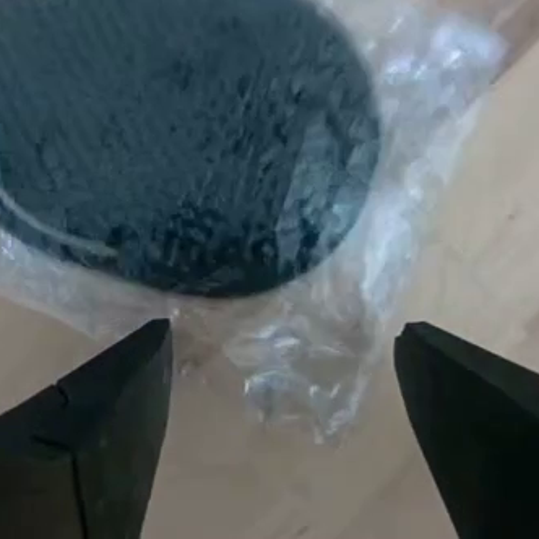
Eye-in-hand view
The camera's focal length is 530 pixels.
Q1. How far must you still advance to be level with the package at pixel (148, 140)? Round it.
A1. about 2cm

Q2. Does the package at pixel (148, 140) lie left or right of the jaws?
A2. left

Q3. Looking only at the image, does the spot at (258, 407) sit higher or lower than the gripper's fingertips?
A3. lower

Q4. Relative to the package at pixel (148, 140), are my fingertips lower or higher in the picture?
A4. lower

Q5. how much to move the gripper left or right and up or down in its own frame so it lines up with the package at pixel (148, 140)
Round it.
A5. 3cm to the left, 4cm up

